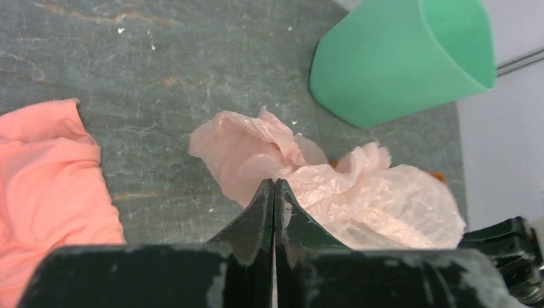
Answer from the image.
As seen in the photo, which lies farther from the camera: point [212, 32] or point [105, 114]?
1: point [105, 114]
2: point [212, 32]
2

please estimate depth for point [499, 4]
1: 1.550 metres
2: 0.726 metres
2

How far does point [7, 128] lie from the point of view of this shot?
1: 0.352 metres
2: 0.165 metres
1

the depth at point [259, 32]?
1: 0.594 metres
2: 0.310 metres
1

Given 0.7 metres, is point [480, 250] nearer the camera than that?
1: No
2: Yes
2

